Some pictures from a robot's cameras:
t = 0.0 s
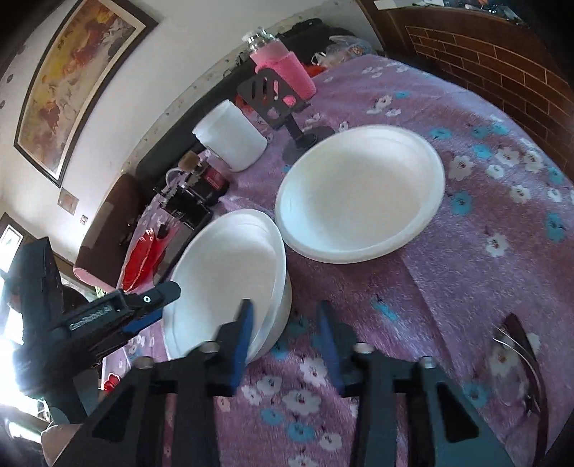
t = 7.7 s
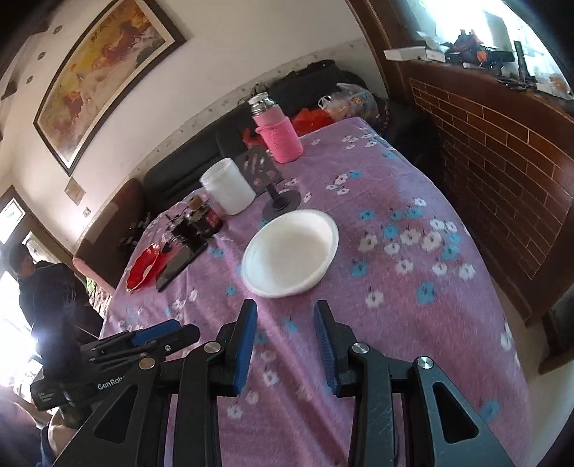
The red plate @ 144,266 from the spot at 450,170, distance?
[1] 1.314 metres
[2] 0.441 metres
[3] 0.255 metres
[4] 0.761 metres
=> [1]
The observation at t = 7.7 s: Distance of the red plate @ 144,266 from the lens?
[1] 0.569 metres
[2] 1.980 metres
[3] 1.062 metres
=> [1]
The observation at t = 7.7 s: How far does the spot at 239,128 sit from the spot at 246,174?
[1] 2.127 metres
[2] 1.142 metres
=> [2]
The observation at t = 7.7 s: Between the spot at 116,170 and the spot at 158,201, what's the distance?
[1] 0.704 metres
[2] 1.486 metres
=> [1]
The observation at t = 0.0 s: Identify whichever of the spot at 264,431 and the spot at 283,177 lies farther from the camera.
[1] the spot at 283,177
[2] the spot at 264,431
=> [1]
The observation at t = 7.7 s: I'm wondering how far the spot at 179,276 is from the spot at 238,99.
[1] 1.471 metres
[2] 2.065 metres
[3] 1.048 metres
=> [1]
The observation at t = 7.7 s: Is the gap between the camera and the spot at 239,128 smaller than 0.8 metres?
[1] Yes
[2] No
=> [2]
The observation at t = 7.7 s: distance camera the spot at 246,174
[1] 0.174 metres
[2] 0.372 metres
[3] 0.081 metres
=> [2]
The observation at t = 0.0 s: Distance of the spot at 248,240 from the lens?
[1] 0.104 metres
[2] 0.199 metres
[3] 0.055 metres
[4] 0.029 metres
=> [2]
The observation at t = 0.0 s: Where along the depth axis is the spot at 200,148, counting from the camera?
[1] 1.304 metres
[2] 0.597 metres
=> [1]
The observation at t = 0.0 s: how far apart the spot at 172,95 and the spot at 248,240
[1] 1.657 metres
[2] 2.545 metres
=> [1]
